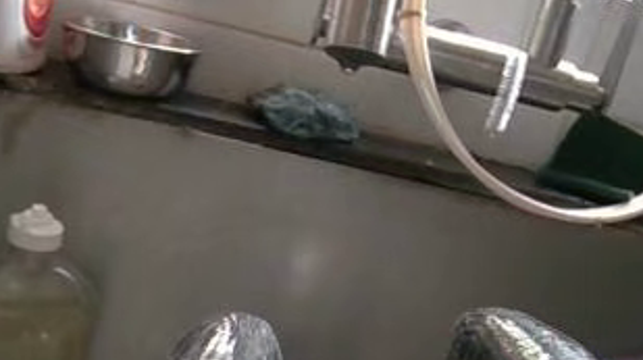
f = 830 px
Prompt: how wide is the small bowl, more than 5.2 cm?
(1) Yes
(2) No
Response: 1

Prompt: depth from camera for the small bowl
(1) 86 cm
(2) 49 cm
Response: 2

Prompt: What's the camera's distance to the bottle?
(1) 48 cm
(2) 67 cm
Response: 1

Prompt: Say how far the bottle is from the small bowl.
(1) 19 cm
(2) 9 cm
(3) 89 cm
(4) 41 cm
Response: 1

